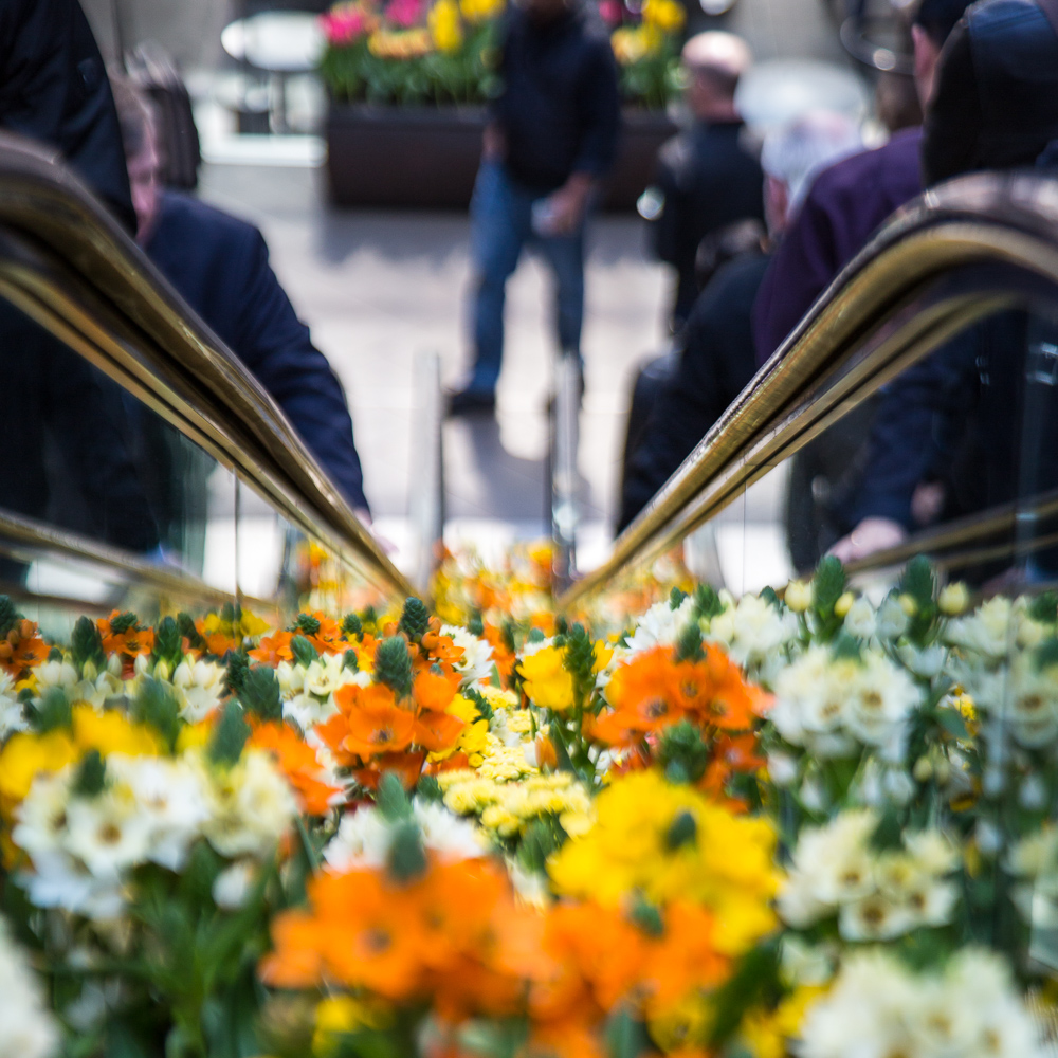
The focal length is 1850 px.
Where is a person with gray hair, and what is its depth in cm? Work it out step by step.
Pixel: (728, 314)
Opposite edges: (623, 527), (826, 111)
Size in the image = sqrt((826 - 623)**2 + (527 - 111)**2) = 463 px
Physical size ~ 102.6 cm
Distance from the camera = focal length * physical size / size in the image = 1850 * 102.6 / 463 = 410.0 cm
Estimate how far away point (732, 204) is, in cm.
565.5
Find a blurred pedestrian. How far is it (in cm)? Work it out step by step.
Pixel: (238, 301)
Opposite edges: (114, 78), (368, 520)
Size in the image = sqrt((368 - 114)**2 + (520 - 78)**2) = 510 px
Physical size ~ 97.8 cm
Distance from the camera = focal length * physical size / size in the image = 1850 * 97.8 / 510 = 354.8 cm
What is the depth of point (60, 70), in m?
2.901
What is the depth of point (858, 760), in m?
2.097
